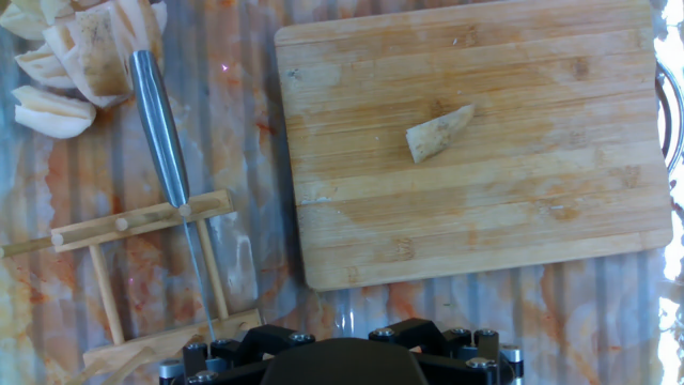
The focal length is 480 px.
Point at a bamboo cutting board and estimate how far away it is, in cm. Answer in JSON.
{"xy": [513, 224], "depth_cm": 43.5}
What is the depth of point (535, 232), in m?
0.436
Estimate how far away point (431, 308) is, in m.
0.452
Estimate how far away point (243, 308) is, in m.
0.447
